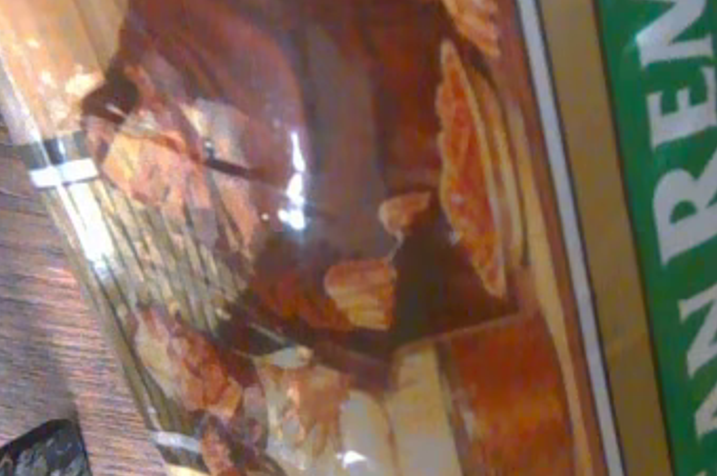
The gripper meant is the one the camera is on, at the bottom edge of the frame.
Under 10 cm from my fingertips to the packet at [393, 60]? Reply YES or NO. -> YES.
